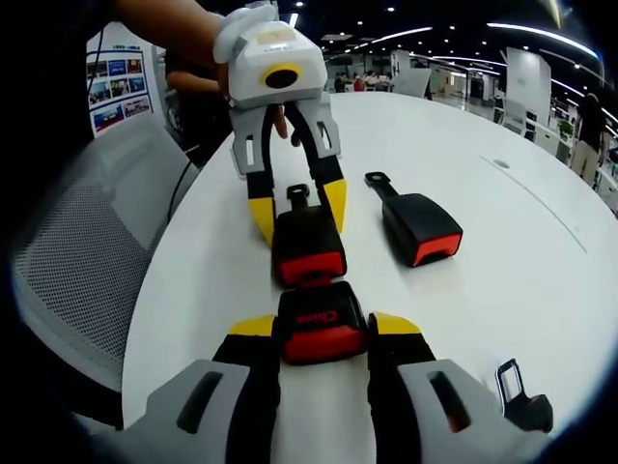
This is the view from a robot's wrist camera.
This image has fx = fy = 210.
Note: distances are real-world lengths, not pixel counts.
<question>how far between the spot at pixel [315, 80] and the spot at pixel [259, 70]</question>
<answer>0.038 m</answer>
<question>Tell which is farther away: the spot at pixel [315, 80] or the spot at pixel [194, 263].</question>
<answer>the spot at pixel [194, 263]</answer>
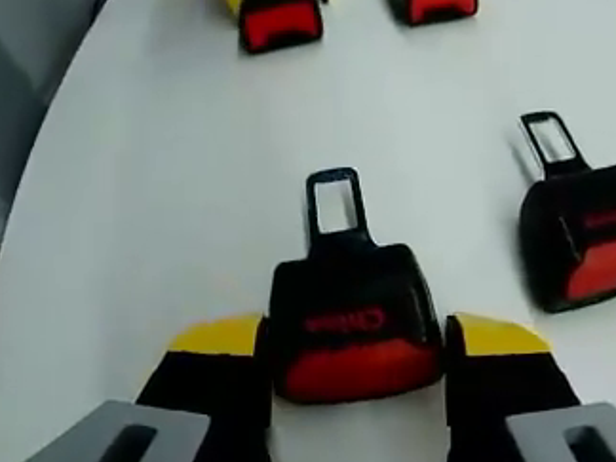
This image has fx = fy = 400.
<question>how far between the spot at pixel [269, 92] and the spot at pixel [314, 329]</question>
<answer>0.148 m</answer>
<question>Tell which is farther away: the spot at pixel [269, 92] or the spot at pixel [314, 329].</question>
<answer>the spot at pixel [269, 92]</answer>
